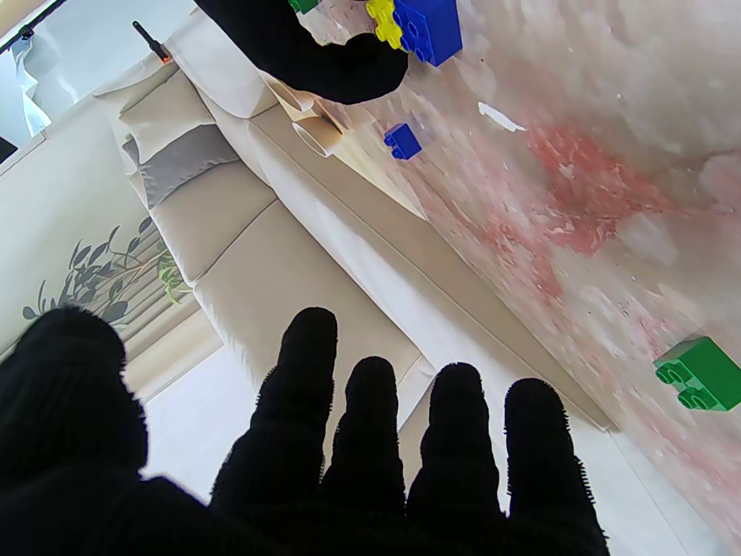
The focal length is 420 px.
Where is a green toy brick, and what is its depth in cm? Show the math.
Position in the image: (694, 367)
Endpoints: (679, 401), (727, 355)
Apparent size = √((727 - 679)² + (401 - 355)²) = 66 px
True size ≈ 3.4 cm
Depth = focal length · true size / apparent size = 420 · 3.4 / 66 = 21.6 cm
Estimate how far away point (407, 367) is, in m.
0.558
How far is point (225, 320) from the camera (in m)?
0.636
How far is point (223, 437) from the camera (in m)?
0.593
